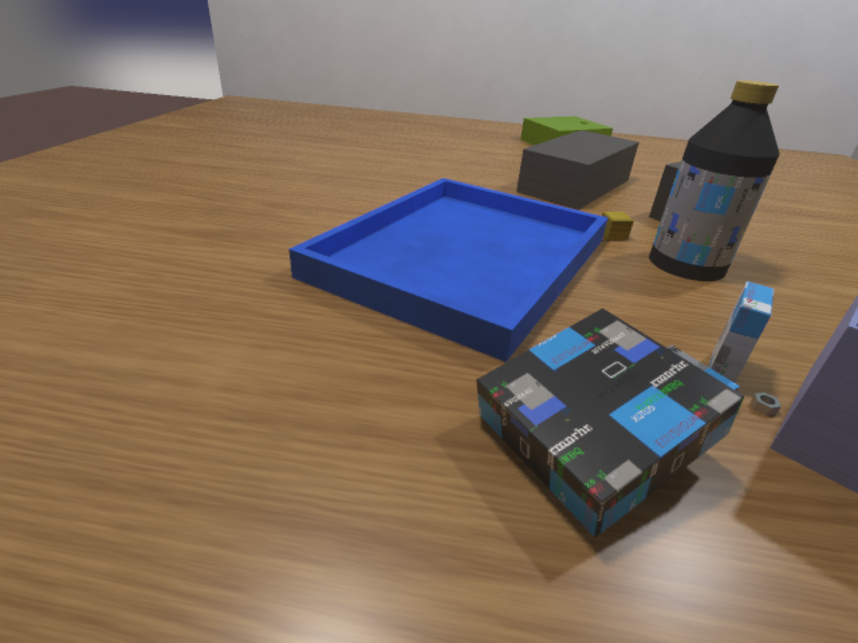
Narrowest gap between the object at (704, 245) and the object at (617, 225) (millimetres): 29
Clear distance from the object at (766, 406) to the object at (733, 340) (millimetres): 12
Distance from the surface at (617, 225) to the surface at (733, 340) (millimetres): 230
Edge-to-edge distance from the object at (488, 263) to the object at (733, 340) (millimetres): 117
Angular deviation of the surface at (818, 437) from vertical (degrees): 0
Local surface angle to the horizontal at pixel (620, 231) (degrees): 90
